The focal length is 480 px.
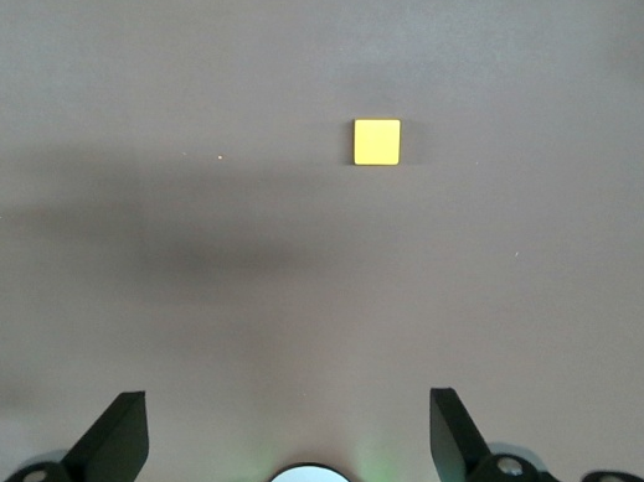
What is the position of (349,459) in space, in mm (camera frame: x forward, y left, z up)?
(714, -40, -320)

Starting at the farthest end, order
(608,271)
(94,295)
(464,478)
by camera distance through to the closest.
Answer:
(94,295), (608,271), (464,478)

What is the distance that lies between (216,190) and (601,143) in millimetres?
468

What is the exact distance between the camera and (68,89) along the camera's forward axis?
577mm

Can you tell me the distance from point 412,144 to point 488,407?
38.2cm

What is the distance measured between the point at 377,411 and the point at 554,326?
0.873ft

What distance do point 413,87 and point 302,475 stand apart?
0.558m

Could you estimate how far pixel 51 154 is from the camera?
0.602 m

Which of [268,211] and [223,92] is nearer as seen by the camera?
[223,92]

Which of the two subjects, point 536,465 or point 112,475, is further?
point 536,465

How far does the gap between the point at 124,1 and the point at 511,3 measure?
0.441 m

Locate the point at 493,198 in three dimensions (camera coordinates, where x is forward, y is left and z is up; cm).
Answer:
(58.8, -21.0, 5.2)

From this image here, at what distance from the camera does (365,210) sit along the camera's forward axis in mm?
602

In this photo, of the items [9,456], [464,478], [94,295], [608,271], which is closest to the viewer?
[464,478]

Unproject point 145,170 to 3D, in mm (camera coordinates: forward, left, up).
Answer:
(602, 223, 90)

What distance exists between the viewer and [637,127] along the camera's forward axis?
0.553 metres

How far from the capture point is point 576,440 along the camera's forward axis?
68.3cm

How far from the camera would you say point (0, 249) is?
64.5cm

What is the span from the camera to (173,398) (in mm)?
700

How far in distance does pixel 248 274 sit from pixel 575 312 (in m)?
0.429

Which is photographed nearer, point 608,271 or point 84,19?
point 84,19

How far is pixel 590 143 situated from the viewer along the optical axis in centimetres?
56.2

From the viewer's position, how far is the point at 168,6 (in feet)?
1.780
